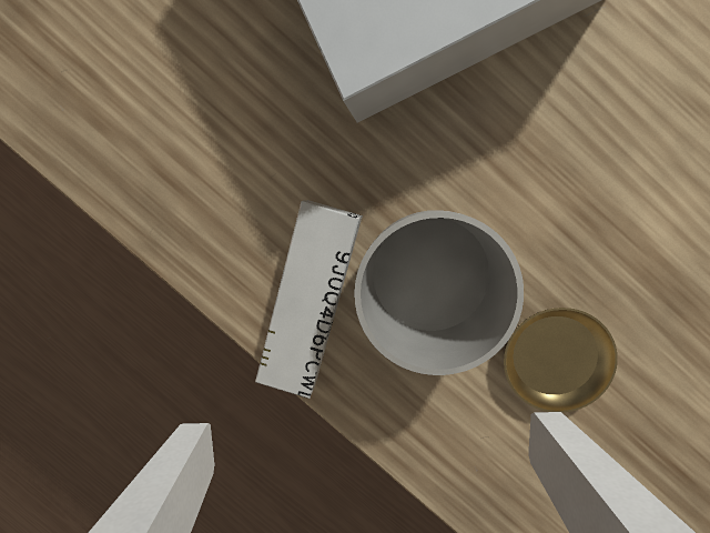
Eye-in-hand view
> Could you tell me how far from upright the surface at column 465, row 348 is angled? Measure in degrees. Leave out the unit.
2
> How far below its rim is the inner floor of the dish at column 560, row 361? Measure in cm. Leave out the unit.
0.9
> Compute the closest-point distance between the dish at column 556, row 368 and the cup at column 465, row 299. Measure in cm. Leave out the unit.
2.0
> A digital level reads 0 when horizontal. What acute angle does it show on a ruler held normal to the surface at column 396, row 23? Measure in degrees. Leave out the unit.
90
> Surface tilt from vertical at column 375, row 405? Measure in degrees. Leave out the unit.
90
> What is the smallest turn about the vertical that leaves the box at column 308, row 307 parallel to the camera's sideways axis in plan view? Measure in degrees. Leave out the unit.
74
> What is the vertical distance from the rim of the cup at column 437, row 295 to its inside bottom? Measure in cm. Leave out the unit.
5.6
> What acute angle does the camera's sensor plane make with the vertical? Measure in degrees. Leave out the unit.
79
